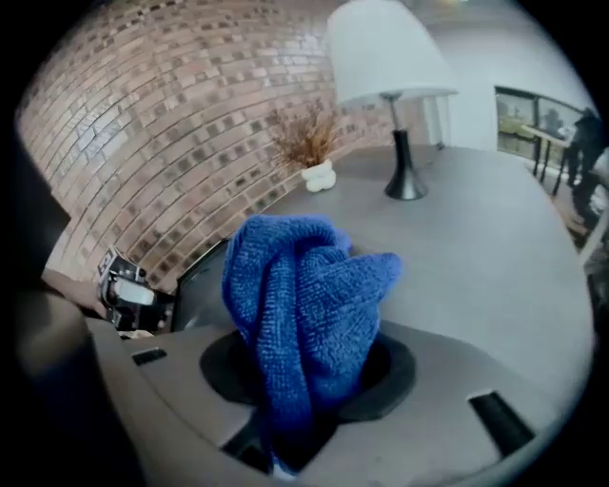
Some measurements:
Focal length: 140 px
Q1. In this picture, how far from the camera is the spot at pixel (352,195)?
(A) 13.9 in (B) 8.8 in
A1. (A) 13.9 in

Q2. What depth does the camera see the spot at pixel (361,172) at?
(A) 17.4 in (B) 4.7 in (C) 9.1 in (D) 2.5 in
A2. (A) 17.4 in

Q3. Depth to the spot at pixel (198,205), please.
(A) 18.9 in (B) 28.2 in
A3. (A) 18.9 in

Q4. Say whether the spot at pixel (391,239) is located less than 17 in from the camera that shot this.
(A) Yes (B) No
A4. (A) Yes

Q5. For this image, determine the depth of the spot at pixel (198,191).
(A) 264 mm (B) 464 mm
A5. (B) 464 mm

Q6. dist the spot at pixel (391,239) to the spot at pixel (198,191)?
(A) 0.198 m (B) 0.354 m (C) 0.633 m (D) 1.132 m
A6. (C) 0.633 m

